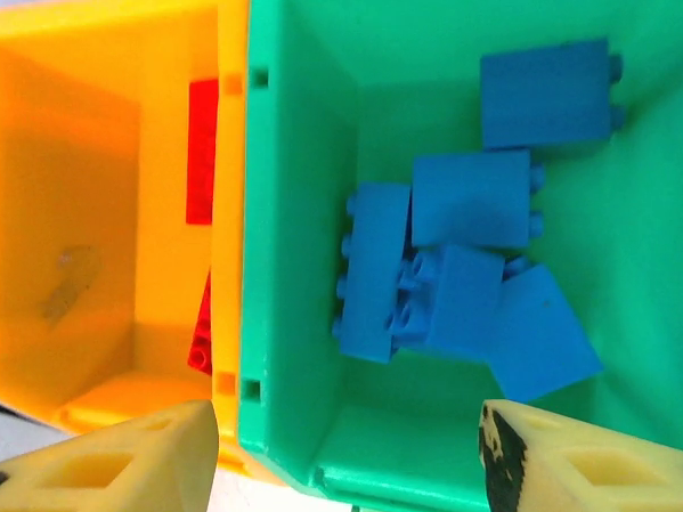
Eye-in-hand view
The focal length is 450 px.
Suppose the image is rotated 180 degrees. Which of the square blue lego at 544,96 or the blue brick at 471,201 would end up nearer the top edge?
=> the blue brick
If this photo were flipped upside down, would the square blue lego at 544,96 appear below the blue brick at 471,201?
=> yes
